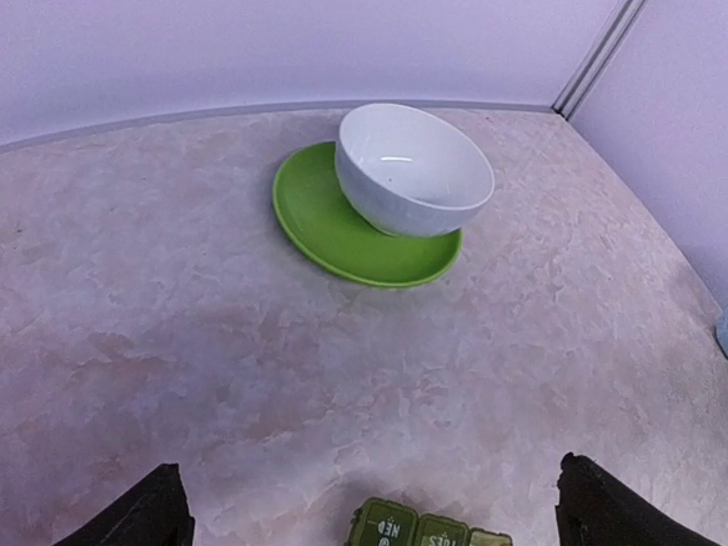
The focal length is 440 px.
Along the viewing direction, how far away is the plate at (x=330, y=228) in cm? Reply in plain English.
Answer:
Depth: 32.2cm.
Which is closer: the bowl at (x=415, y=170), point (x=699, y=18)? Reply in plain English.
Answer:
The bowl at (x=415, y=170) is nearer.
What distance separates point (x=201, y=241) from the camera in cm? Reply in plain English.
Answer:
28.6cm.
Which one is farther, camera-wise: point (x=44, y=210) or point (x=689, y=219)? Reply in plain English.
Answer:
Point (x=689, y=219) is further away.
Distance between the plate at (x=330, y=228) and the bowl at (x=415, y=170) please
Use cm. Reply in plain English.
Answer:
About 8.7cm, straight-line.
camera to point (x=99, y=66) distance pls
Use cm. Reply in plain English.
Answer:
Estimated at 30.3cm.
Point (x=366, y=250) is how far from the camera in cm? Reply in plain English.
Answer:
I'd say 32.2cm.
